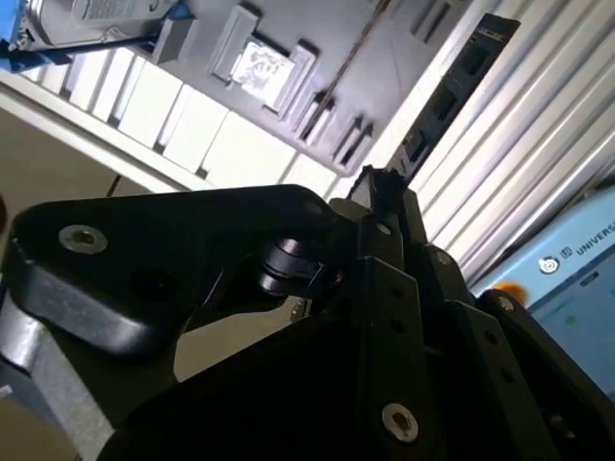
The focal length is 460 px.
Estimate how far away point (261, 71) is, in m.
0.332
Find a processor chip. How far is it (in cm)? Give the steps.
Location: (262, 70)
Opposite edges: (239, 58), (284, 86)
Span in pixels = sqrt((284 - 239)**2 + (86 - 58)**2) = 53 px
True span ~ 3.7 cm
Distance from the camera = focal length * true span / span in pixels = 460 * 3.7 / 53 = 32.1 cm
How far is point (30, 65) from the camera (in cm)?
21.2
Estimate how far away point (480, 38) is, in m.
0.142
